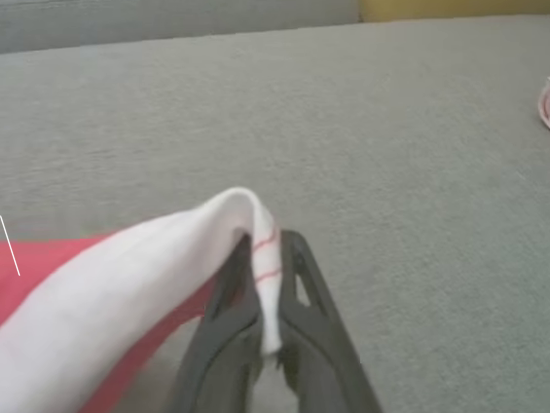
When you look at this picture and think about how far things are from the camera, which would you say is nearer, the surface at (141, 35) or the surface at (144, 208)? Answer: the surface at (144, 208)
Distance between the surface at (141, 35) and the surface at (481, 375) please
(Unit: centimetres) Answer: 40.3 centimeters
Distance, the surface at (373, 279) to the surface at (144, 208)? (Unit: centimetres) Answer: 11.2 centimeters
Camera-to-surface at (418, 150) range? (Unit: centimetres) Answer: 29.0 centimeters
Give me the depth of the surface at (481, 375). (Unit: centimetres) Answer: 20.5 centimeters
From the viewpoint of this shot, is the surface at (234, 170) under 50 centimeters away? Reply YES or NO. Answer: YES
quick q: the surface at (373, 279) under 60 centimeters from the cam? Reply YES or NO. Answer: YES
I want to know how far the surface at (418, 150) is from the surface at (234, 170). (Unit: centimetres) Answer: 11.6 centimeters
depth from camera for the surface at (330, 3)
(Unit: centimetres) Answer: 54.7 centimeters
